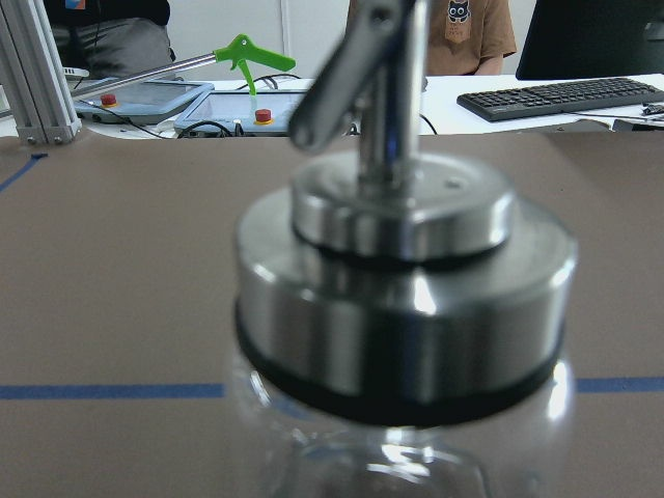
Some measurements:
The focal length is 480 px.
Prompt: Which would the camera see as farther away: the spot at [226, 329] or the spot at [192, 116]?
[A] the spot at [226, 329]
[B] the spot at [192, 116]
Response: [B]

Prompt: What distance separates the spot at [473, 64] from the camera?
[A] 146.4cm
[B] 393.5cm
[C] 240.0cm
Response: [A]

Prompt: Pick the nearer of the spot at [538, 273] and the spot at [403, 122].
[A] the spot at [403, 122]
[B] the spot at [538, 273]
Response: [A]

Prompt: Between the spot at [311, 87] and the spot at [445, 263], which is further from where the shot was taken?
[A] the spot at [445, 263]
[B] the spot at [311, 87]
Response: [A]

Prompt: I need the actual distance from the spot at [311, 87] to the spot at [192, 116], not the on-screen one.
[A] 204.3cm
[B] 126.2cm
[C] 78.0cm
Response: [C]

